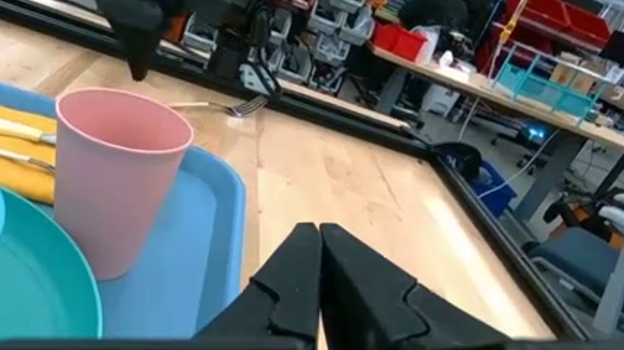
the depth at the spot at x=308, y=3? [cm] 209.4
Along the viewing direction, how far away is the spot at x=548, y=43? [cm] 375.5
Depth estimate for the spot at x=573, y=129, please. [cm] 260.1
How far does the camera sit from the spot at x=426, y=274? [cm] 48.9
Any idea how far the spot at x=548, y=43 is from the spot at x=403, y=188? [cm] 366.3
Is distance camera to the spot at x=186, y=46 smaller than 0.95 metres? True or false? true
